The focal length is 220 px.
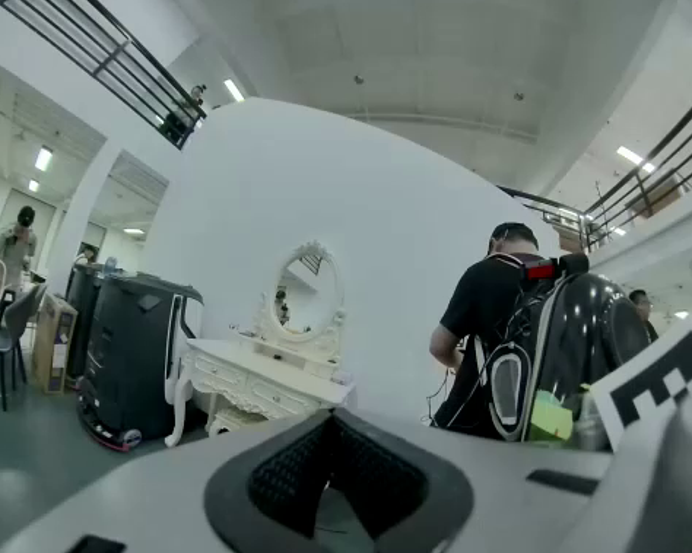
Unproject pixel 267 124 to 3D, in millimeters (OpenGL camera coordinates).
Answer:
(-810, 1690, -2113)

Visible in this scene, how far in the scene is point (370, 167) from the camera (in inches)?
65.42

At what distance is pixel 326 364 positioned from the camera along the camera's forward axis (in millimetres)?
1178

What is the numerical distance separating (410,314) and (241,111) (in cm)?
313.3

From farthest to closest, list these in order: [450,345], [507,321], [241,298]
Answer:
1. [241,298]
2. [450,345]
3. [507,321]

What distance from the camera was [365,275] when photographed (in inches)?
55.81

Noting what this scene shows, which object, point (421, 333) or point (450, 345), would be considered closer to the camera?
point (450, 345)

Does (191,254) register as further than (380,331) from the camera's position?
Yes

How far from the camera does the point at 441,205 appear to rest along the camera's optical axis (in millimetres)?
1477

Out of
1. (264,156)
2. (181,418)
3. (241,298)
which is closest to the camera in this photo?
(181,418)

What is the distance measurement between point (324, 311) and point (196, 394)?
1300 mm

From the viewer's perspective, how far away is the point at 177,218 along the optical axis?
199.7 cm

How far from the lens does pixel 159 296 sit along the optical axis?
1030 millimetres

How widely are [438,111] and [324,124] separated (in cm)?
419.9

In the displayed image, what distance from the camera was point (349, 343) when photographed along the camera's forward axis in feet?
4.283

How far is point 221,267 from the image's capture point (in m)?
1.647

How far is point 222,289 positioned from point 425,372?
1.568 meters

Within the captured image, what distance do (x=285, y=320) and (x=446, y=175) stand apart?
157.1 cm

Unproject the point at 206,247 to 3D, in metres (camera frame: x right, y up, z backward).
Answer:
(-1.236, 0.288, -1.751)

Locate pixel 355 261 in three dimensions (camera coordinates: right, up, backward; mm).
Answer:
(63, 97, -1454)

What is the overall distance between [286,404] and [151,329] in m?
0.920

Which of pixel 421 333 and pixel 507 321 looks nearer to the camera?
pixel 507 321

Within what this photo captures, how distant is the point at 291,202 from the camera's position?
1.695 m
